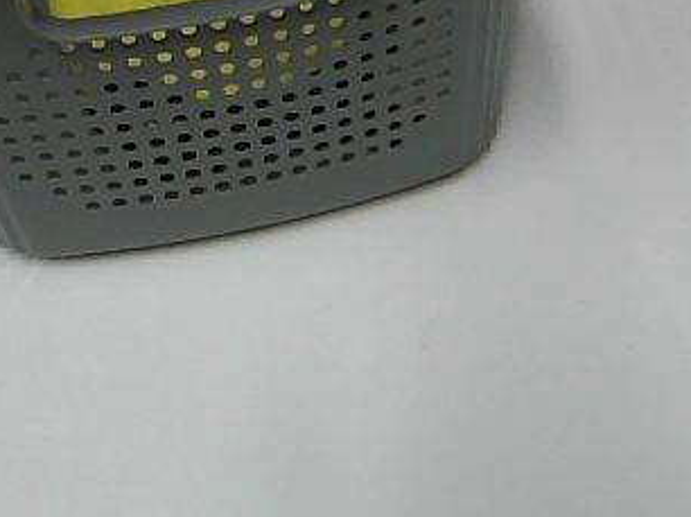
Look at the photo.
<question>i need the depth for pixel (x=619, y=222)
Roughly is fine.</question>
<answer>44 centimeters.</answer>
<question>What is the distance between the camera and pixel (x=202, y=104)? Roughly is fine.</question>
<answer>39 centimeters.</answer>
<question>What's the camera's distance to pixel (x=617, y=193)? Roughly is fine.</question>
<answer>45 centimeters.</answer>
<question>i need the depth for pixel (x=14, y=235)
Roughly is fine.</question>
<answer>44 centimeters.</answer>
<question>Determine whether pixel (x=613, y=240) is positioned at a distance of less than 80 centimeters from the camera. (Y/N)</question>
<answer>Y.</answer>
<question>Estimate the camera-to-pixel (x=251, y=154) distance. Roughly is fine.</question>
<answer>42 centimeters.</answer>
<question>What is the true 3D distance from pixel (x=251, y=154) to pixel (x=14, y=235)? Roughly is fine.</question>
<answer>10 centimeters.</answer>
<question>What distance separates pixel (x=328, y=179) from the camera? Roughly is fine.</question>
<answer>44 centimeters.</answer>
